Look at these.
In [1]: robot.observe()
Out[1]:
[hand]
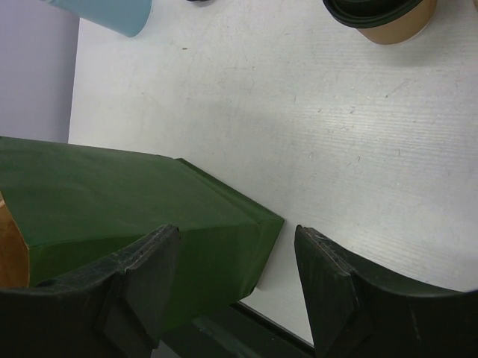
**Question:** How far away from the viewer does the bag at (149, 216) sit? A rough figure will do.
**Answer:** 23 cm

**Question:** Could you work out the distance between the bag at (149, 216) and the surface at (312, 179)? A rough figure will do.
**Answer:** 19 cm

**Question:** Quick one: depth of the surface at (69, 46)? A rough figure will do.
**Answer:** 73 cm

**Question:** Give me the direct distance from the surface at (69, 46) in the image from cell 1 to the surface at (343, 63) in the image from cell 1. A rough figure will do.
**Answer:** 70 cm

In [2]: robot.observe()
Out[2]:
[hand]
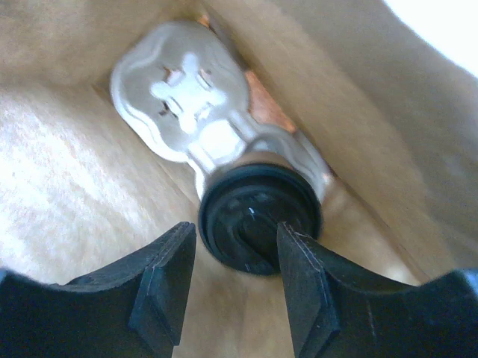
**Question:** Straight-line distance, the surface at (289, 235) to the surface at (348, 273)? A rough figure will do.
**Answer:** 4 cm

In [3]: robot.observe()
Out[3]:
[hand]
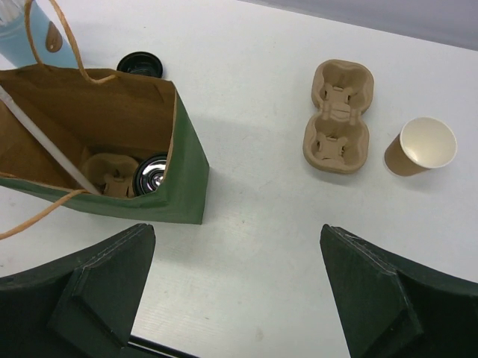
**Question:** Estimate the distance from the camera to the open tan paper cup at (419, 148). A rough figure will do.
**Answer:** 46 cm

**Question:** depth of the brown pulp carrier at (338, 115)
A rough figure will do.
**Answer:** 50 cm

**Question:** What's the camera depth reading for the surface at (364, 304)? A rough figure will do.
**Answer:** 9 cm

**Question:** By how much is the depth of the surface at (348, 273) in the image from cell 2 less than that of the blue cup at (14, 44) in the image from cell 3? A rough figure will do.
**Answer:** 40 cm

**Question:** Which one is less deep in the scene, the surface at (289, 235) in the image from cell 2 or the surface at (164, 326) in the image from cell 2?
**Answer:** The surface at (164, 326) in the image from cell 2

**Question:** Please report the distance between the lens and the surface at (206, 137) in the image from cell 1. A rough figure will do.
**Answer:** 44 cm

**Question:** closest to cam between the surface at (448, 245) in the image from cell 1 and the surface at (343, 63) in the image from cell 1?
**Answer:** The surface at (448, 245) in the image from cell 1

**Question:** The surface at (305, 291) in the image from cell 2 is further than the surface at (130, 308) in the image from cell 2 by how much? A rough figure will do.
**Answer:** 3 cm

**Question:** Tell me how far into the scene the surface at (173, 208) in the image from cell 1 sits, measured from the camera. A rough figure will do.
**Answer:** 26 cm

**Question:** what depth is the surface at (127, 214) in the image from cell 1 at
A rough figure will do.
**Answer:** 22 cm

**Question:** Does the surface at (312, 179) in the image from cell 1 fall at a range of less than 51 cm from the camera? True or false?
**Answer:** True

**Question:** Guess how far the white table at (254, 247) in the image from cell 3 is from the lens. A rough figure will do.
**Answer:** 50 cm

